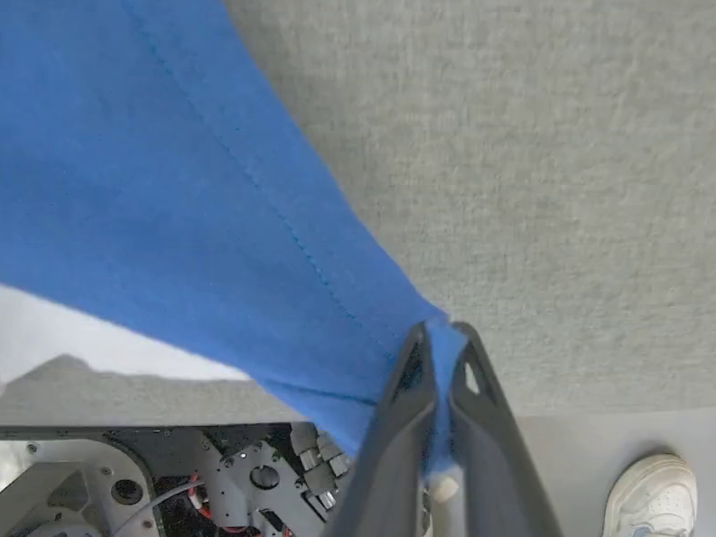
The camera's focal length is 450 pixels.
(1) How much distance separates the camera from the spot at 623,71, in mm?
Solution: ~127 mm
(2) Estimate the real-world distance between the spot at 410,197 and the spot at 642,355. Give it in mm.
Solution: ~106 mm
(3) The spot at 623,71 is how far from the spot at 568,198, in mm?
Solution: ~40 mm
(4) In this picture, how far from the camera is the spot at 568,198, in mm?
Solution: ~137 mm
